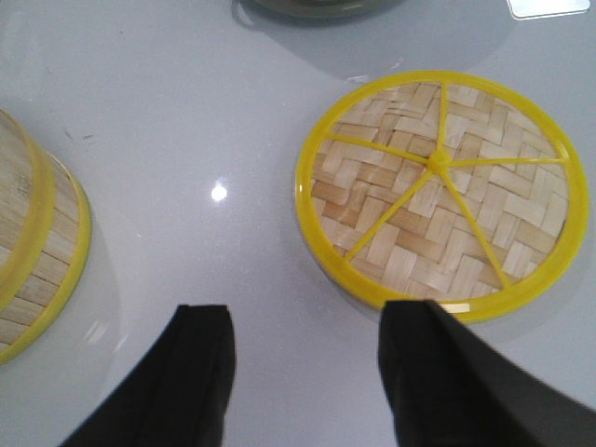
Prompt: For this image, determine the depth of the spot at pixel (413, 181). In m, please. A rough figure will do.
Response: approx. 0.35 m

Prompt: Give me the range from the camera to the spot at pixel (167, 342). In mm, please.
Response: approx. 96 mm

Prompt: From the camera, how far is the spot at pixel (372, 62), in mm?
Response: approx. 448 mm

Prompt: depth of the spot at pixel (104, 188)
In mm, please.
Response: approx. 422 mm

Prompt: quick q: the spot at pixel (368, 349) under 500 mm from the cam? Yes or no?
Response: yes

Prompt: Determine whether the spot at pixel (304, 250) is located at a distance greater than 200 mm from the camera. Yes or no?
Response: yes

